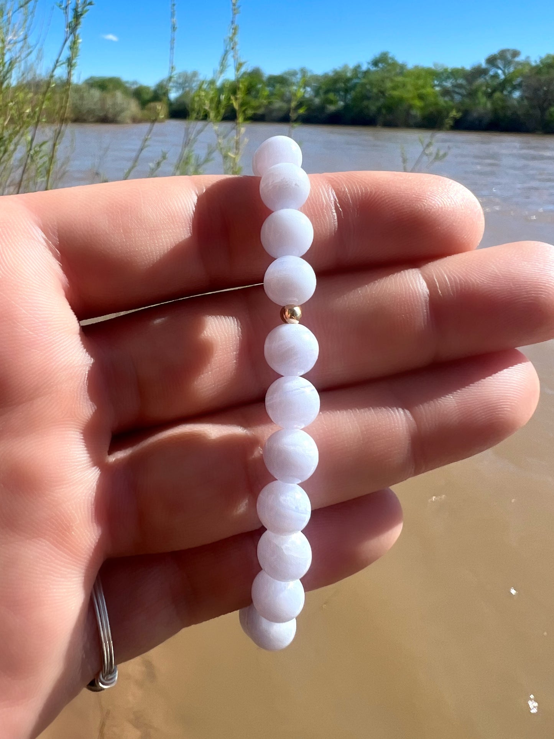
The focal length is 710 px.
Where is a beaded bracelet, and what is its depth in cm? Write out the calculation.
Pixel: (283, 402)
Edges: (280, 646), (287, 140)
Span in pixels = √((287 − 280)² + (646 − 140)²) = 506 px
Real span ≈ 7.5 cm
Distance from the camera = focal length × real span / span in pixels = 710 × 7.5 / 506 = 10.5 cm
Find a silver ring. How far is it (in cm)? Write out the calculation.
Pixel: (106, 641)
Edges: (98, 575), (106, 688)
Span in pixels = √((106 − 98)² + (688 − 575)²) = 113 px
Real span ≈ 1.7 cm
Distance from the camera = focal length × real span / span in pixels = 710 × 1.7 / 113 = 10.7 cm
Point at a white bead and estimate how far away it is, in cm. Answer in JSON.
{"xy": [266, 629], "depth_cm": 10.5}
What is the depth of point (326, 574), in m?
0.115
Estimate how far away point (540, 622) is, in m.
0.116
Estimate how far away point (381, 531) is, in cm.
11.7
